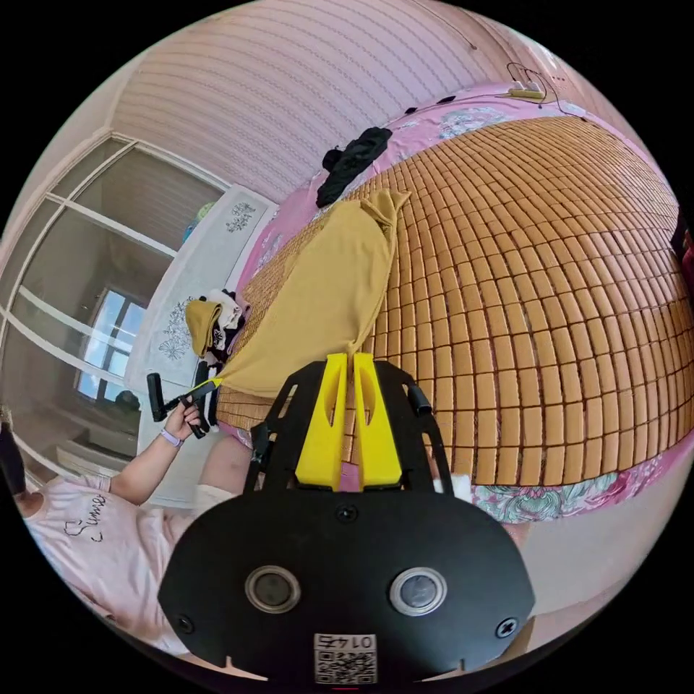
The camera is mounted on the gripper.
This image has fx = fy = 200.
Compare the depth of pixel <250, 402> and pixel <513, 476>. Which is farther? pixel <250, 402>
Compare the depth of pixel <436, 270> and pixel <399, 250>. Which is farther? pixel <399, 250>
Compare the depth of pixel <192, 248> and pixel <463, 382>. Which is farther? pixel <192, 248>
